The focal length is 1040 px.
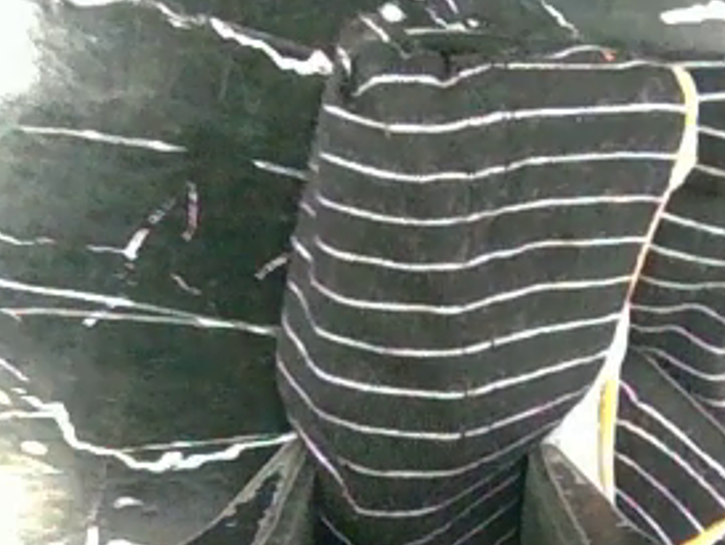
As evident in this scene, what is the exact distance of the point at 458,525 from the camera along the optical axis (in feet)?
0.470

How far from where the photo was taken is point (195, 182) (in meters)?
0.140

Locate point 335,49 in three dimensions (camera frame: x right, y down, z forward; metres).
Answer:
(-0.003, -0.029, 0.139)

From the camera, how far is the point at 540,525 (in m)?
0.117

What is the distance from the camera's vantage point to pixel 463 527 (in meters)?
0.144

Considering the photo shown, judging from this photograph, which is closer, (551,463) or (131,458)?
(551,463)

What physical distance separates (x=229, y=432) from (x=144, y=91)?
49 millimetres

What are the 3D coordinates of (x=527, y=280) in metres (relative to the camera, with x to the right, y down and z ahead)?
(0.022, 0.001, 0.139)

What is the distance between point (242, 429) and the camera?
0.151 m

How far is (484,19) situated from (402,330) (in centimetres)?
4.4

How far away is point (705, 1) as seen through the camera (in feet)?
0.488

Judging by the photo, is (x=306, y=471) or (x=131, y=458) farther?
(x=131, y=458)

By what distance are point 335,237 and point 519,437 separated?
0.037m

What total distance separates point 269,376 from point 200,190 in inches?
1.13

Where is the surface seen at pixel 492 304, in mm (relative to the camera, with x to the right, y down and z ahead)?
(17, 4, 137)

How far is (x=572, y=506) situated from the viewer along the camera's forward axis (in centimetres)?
10.9

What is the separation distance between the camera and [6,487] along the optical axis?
14.5 centimetres

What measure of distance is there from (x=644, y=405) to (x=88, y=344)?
80 millimetres

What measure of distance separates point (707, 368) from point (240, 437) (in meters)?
0.076

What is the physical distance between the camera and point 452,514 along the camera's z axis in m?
0.142
